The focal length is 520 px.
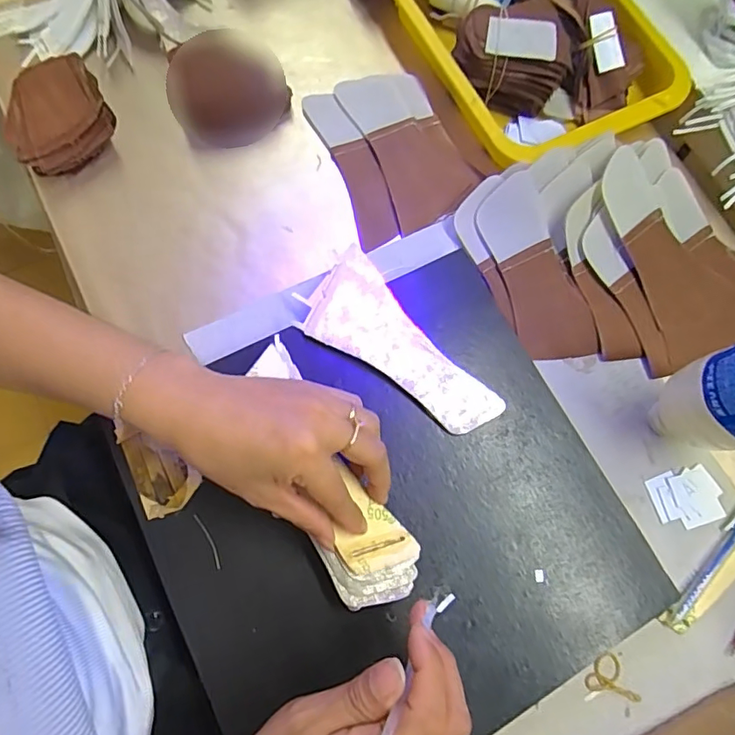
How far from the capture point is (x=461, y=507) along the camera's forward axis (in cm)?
36.7

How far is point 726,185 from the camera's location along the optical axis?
17.50 inches

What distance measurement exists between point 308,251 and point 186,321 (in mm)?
115

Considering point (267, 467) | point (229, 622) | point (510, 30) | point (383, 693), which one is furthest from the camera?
point (510, 30)

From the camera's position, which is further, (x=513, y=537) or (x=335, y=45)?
(x=335, y=45)

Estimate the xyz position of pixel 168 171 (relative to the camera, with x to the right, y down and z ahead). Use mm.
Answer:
(-175, -172, 457)

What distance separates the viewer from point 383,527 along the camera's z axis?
1.083ft

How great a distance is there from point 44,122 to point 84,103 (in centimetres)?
3.7

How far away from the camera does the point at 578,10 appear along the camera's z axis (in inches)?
17.62

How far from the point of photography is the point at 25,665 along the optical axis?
0.207 m

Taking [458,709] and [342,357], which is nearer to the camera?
[458,709]

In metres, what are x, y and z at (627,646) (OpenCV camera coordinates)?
(0.182, 0.195, 0.365)

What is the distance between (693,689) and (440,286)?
1.097 feet

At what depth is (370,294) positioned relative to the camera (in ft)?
1.318

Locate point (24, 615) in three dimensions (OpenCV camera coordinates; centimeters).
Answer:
(-14.0, 10.1, 21.3)

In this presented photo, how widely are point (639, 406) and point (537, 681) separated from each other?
8.53 inches

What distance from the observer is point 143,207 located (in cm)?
44.7

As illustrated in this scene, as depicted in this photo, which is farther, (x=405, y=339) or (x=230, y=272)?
(x=230, y=272)

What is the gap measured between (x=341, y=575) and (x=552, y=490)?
16.1cm

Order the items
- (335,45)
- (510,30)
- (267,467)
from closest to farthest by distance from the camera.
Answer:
(267,467)
(510,30)
(335,45)

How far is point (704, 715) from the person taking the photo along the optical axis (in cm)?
34.8

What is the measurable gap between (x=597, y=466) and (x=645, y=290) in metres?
0.158

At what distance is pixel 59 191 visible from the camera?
445 millimetres
